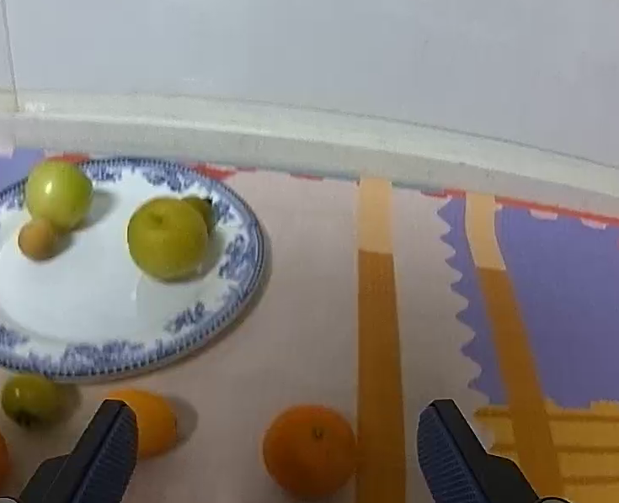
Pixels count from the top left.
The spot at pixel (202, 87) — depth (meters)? Approximately 0.392 m.
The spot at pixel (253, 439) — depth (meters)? Approximately 0.237 m.
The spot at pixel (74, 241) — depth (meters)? Approximately 0.332 m.
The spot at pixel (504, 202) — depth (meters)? Approximately 0.409 m.
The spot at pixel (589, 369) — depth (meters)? Approximately 0.295 m.
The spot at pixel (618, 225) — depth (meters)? Approximately 0.409 m.
